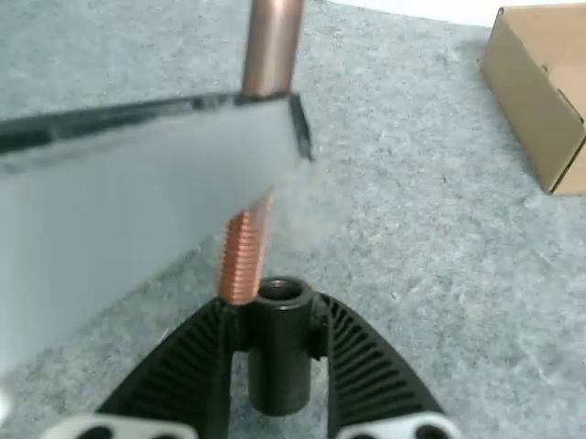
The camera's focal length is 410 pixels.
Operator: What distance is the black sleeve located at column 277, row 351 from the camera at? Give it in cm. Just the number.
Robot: 11.3
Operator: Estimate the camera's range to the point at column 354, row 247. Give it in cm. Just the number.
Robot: 23.9
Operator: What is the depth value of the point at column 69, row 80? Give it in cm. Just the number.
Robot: 36.5
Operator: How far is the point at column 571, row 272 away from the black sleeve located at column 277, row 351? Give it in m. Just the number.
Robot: 0.191
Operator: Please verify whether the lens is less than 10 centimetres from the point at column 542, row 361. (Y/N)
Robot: N
